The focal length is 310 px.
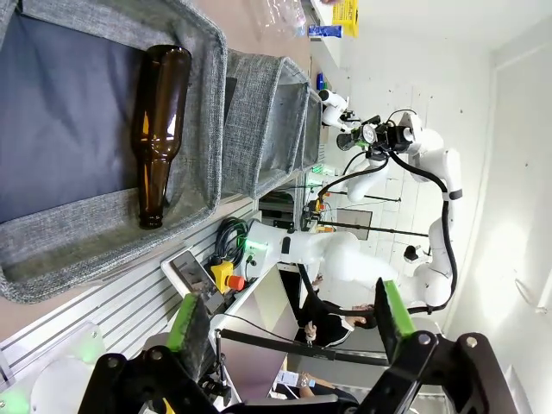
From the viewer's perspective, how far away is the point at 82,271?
179 millimetres

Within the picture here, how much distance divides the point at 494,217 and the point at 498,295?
2.679 feet

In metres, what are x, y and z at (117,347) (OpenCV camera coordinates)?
(-0.294, 0.249, 0.488)

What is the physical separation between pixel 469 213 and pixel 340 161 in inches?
64.82

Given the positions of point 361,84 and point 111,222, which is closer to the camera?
point 111,222

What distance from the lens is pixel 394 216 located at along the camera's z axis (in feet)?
11.137

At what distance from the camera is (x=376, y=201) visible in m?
3.402

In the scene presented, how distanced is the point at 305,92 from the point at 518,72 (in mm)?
2792

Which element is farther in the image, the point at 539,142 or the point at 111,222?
the point at 539,142

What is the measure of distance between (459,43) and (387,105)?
1124 mm

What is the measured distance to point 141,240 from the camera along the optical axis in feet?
0.816

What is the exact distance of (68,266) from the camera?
177 mm

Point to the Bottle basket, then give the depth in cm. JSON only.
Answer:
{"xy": [207, 104], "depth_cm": 34.8}

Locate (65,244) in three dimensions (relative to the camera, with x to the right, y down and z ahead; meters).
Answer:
(-0.187, 0.029, 0.233)

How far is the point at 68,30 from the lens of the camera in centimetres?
18.7

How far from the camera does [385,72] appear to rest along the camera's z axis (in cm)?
297.5

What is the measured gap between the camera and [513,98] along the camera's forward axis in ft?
7.308

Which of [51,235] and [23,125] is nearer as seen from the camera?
[23,125]
